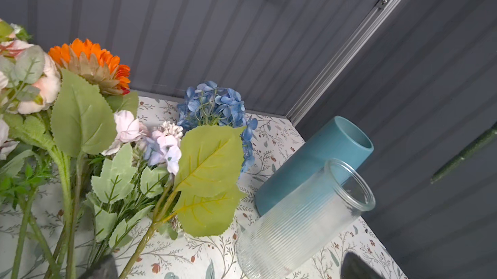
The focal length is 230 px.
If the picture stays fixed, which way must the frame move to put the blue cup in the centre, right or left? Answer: right
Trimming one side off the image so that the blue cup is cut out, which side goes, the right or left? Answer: right
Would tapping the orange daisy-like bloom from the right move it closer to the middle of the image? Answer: no
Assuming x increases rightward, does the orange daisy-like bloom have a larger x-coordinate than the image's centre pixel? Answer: no
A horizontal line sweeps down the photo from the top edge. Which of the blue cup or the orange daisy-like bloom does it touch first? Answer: the orange daisy-like bloom
